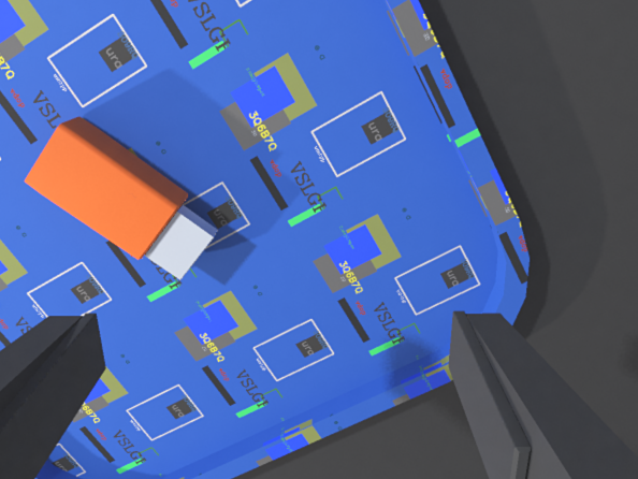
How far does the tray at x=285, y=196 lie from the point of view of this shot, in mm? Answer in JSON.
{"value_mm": 182}
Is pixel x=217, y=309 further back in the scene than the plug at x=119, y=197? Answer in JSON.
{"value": true}
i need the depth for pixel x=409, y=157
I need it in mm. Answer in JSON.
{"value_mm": 176}
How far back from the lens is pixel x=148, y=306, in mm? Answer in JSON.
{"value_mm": 197}
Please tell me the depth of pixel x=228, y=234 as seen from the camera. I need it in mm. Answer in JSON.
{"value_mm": 187}
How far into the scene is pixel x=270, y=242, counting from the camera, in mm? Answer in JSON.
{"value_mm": 188}
